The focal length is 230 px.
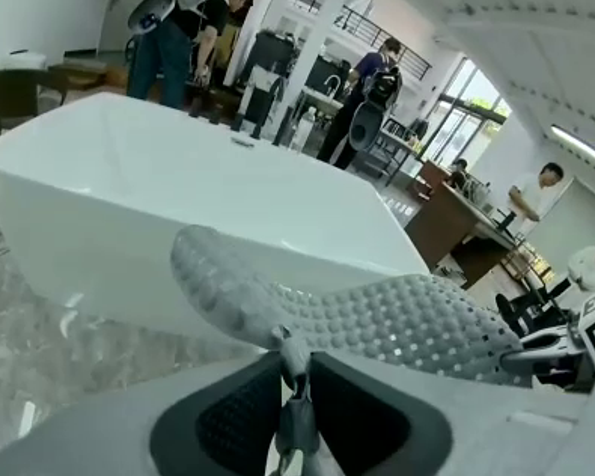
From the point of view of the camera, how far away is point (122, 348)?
623 mm

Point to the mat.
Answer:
[416, 318]

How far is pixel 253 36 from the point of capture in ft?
8.765

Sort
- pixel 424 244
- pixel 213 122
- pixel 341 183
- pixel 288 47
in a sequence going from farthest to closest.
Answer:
pixel 288 47 > pixel 424 244 > pixel 341 183 > pixel 213 122

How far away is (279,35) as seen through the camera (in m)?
2.453

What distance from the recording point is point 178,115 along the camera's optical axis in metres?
0.872

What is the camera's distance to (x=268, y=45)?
2524 millimetres

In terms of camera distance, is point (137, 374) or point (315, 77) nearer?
point (137, 374)

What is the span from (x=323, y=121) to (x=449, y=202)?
2694 mm

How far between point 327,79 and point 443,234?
8.662 ft

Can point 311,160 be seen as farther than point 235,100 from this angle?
No

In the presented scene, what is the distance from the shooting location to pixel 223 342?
82.2cm

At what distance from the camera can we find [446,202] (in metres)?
1.501

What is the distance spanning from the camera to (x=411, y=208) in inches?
136.13

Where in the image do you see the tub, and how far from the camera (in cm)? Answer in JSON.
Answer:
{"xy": [116, 201], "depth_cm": 41.4}

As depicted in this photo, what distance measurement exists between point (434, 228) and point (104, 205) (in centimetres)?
184.1

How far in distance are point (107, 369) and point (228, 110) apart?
3.179m

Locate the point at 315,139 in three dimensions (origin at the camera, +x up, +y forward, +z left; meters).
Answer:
(1.533, 3.364, -0.283)

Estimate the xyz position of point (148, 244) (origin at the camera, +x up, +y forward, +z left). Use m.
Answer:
(-0.016, 0.492, 0.361)
